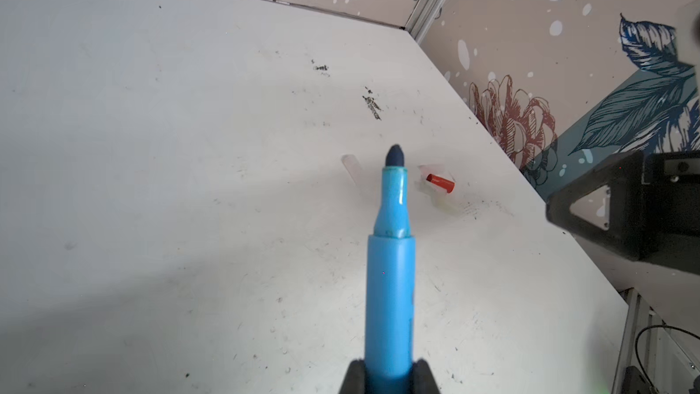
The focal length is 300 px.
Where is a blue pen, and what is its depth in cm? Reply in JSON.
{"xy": [389, 307], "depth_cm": 8.4}
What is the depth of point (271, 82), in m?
0.370
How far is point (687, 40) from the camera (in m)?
0.160
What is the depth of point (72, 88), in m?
0.243
